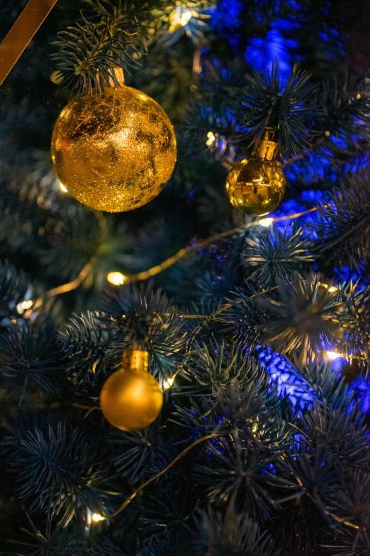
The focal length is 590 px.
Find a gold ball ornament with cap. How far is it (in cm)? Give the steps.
Position in the image: (113, 149)
Edges: (52, 133), (174, 163)
Apparent span = √((174 − 52)² + (163 − 133)²) = 126 px
Real span ≈ 8.0 cm
Distance = focal length × real span ÷ apparent span = 590 × 8.0 ÷ 126 = 37.5 cm
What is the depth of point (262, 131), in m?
0.36
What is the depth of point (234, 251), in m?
0.46
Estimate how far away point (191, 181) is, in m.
0.53
